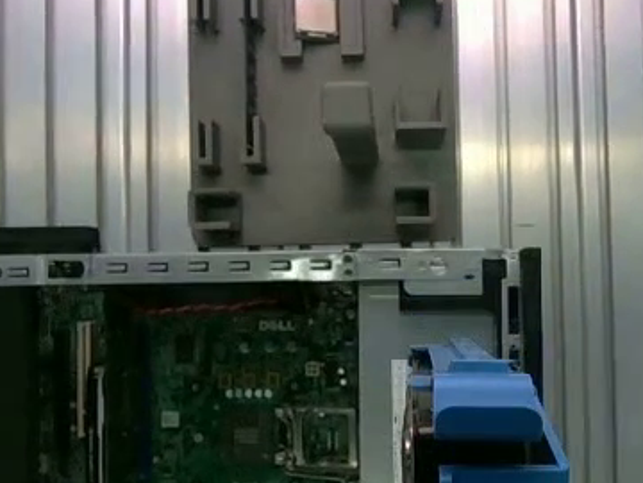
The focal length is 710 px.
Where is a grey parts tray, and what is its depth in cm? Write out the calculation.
Location: (322, 68)
Edge pixels: (190, 107), (455, 100)
Apparent span = √((455 - 190)² + (107 - 100)²) = 265 px
Actual span ≈ 20.8 cm
Distance = focal length × actual span / apparent span = 710 × 20.8 / 265 = 55.7 cm
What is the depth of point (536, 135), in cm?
56.9
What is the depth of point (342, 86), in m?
0.418
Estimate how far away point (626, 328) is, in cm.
56.7
